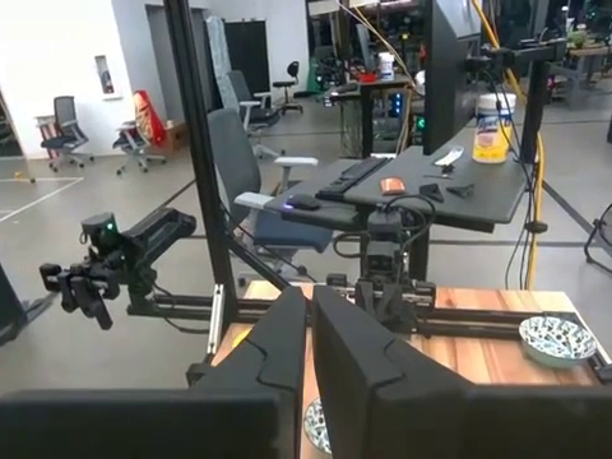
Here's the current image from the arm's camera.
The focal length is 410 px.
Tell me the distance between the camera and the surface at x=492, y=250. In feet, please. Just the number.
9
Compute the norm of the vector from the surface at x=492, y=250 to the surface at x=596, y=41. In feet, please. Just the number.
15
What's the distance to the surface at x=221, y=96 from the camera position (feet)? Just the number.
14
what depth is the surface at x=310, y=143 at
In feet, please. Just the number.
16
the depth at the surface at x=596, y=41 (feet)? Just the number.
19
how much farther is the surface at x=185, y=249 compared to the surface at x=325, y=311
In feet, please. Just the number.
10
